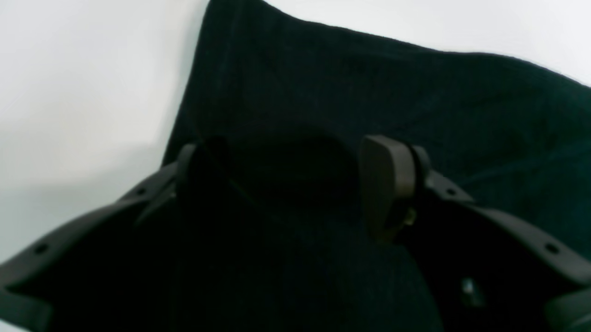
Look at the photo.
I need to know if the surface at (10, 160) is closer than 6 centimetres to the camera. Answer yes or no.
No.
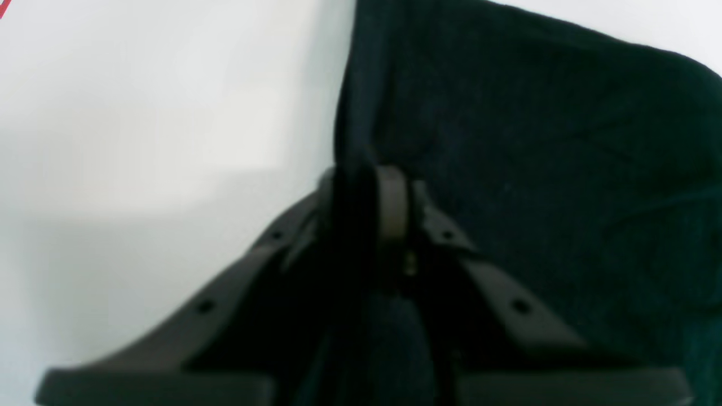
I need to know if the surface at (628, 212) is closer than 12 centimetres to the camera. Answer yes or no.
No.
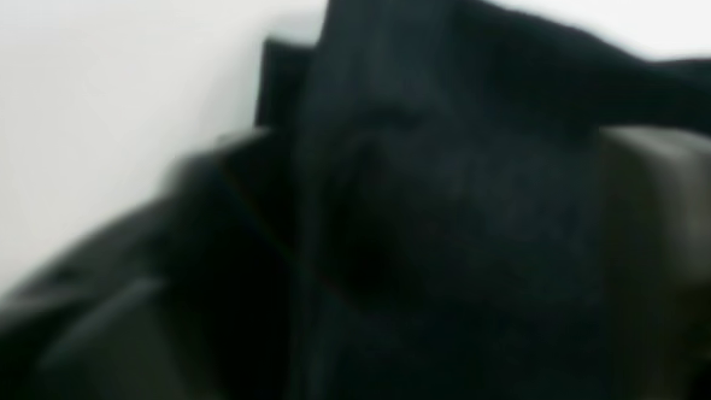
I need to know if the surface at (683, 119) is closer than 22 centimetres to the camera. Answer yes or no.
Yes.
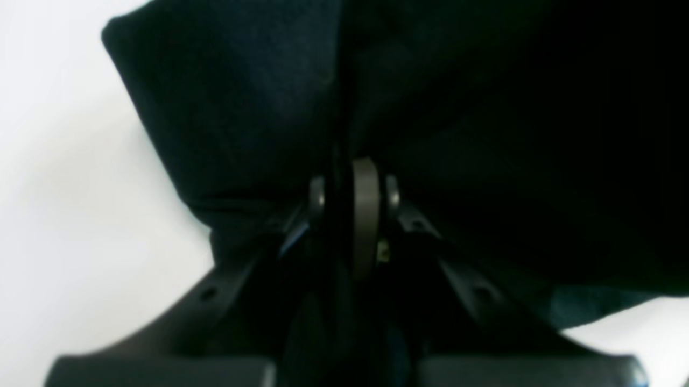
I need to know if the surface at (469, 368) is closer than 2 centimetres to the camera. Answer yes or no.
No.
